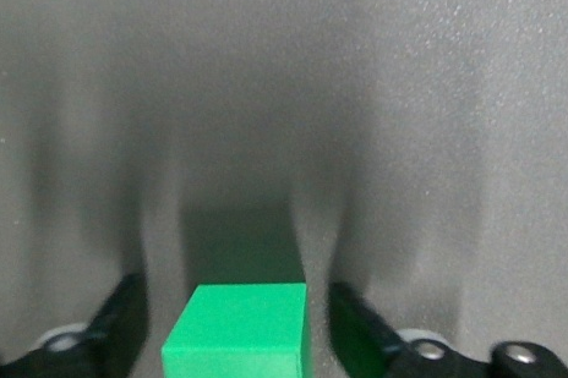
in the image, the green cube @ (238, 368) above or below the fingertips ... Below.
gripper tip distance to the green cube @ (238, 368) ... 2.0in.
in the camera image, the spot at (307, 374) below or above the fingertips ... Below.
